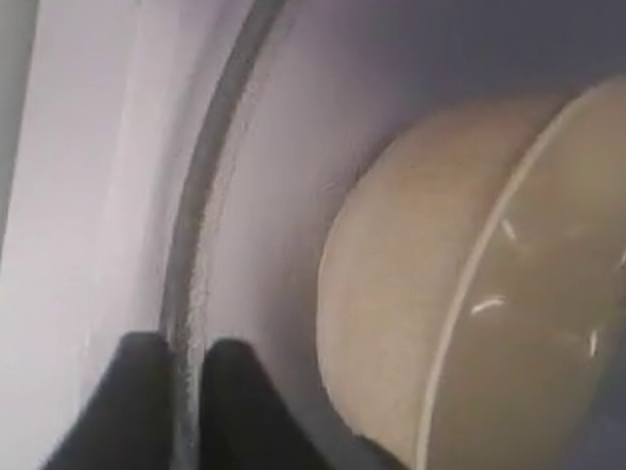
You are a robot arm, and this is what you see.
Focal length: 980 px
For the spot at pixel (359, 291) versus the bowl at (511, 297), closer to the camera is the spot at pixel (359, 291).
The estimated distance from the spot at pixel (437, 101) to the bowl at (511, 297) is 63mm.
Comparing how far the spot at pixel (541, 215) and the spot at pixel (439, 245) are from the camera, the nearer is the spot at pixel (439, 245).
Measured from the camera, the spot at pixel (437, 101) sits behind the spot at pixel (241, 465) by 207mm.
